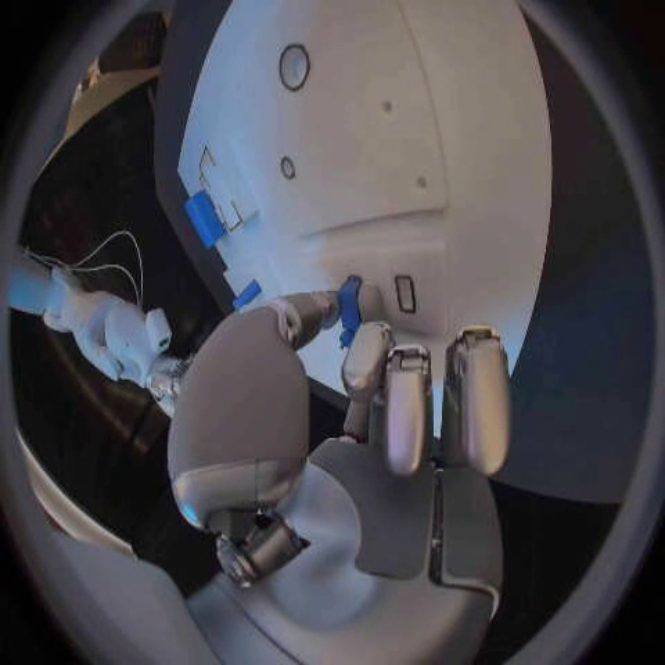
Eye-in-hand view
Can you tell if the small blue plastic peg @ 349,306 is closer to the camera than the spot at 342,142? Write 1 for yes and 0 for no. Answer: 0
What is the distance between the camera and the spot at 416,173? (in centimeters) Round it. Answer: 7
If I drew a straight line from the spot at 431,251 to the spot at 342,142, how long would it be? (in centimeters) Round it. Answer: 7
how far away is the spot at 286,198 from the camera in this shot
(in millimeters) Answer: 123
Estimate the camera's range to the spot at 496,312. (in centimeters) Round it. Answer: 9
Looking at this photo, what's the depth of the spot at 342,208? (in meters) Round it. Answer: 0.10
